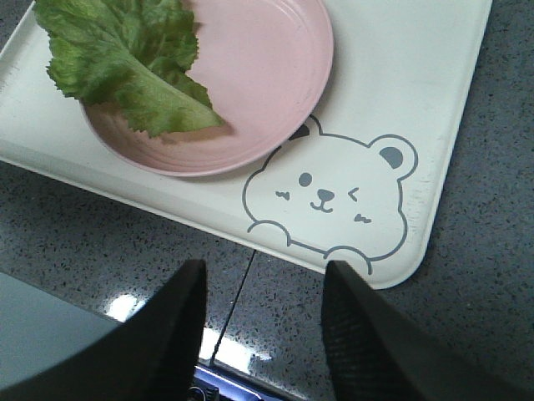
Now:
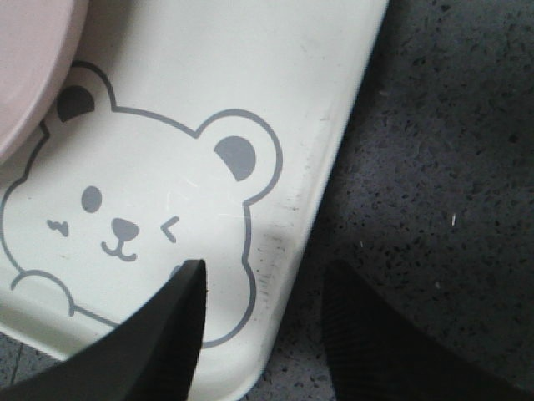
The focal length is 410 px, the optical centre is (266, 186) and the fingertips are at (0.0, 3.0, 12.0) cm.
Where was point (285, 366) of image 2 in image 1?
[426, 272]
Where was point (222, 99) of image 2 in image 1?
[382, 129]
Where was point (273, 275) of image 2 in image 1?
[418, 216]
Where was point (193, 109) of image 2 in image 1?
[366, 134]
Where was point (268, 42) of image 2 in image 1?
[406, 104]
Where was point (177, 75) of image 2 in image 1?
[357, 118]
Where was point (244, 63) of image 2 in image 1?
[394, 113]
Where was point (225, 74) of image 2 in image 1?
[384, 118]
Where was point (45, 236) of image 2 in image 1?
[274, 200]
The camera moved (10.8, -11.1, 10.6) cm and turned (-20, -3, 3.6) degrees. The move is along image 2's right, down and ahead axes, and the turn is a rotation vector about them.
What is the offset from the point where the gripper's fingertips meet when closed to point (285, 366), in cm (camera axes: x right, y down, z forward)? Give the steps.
In image 1: (426, 272)
Lens distortion: small
Without the rotation = (426, 272) rotated by (20, 3, -3.6) degrees = (451, 117)
Parallax in y = 117 - 366 = -249 px
Pixels from centre = 117 - 186 = -69 px
Depth = (focal length * move down - pixels from centre * move ahead) / parallax = (410 * (-11.1) - (-69) * 10.6) / (-249) = (-4551 - (-731.4)) / (-249) = -3819.6 / (-249) = 15.3 cm
Right of the camera = (x - centre x) * depth / focal length = (285 - 266) * 15.3 / 410 = 0.7 cm
Down from the camera = (y - centre y) * depth / focal length = (366 - 186) * 15.3 / 410 = 6.7 cm
Offset = (right, down, depth) - fingertips = (0.7, 6.7, 15.3) - (0.0, 3.0, 12.0) = (0.7, 3.7, 3.3) cm
Is that point where the fingertips would close? no
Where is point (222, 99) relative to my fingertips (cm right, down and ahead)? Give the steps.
In image 1: (382, 129)
Lens distortion: small
Without the rotation = (382, 129) rotated by (20, 3, -3.6) degrees = (413, -43)
Parallax in x = 413 - 222 = 191 px
Pixels from centre = 413 - 266 = 147 px
Depth = (focal length * move right - pixels from centre * move ahead) / parallax = (410 * 10.8 - 147 * 10.6) / 191 = (4428 - 1558.2) / 191 = 2869.8 / 191 = 15.0 cm
Right of the camera = (x - centre x) * depth / focal length = (222 - 266) * 15.0 / 410 = -1.6 cm
Down from the camera = (y - centre y) * depth / focal length = (99 - 186) * 15.0 / 410 = -3.2 cm
Offset = (right, down, depth) - fingertips = (-1.6, -3.2, 15.0) - (0.0, 3.0, 12.0) = (-1.6, -6.2, 3.0) cm
Is that point where the fingertips would close? no
